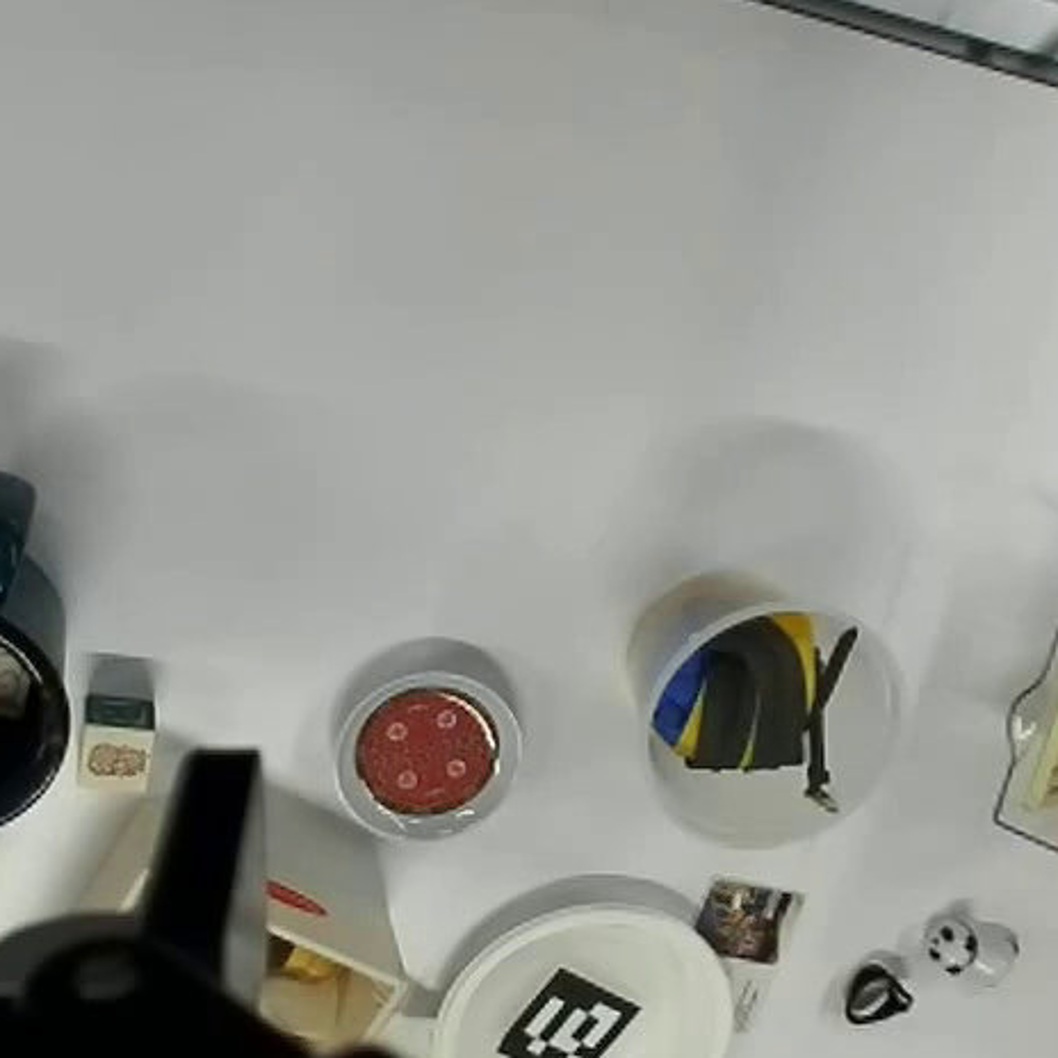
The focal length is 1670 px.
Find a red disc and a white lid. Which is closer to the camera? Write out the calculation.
Red disc: pixel (425, 735), depth: about 75.4 cm
White lid: pixel (587, 1008), depth: about 83.3 cm
Depths: 75.4 < 83.3
Closer to the camera: red disc
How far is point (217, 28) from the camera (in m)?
0.64
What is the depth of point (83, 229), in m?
0.66
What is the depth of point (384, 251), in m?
0.68
